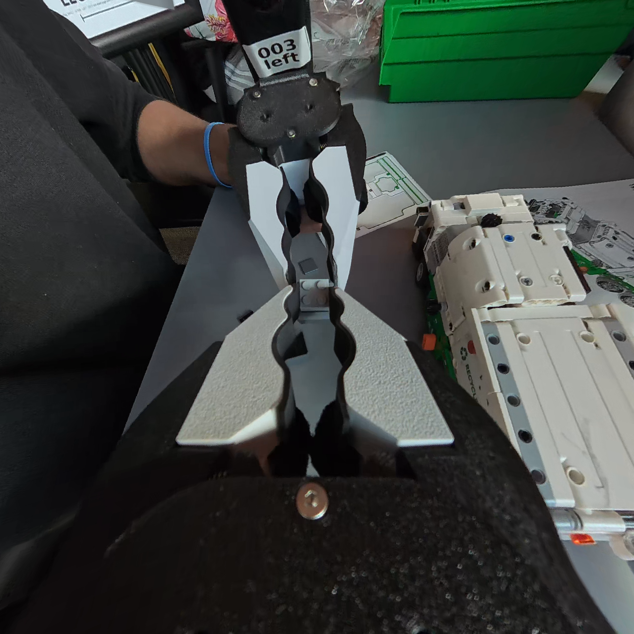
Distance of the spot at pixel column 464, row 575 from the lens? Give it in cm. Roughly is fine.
4 cm
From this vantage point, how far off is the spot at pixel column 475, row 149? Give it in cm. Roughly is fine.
35 cm
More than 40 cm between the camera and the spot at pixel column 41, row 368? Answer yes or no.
no
